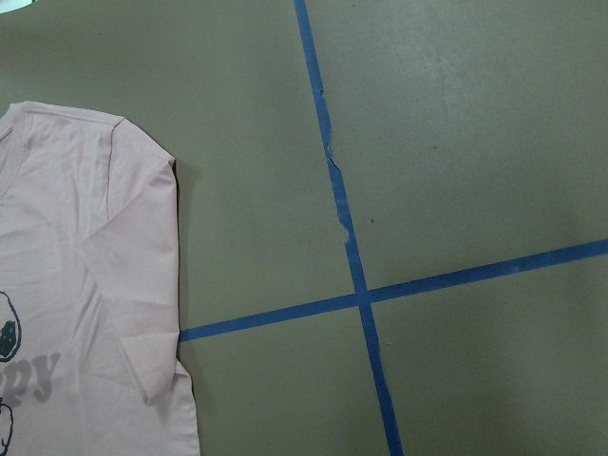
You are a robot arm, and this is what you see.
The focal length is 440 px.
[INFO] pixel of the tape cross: <361, 294>
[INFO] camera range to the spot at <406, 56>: 358 mm
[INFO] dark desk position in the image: can't see any dark desk
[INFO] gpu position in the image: not in this picture
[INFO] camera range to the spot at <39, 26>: 493 mm
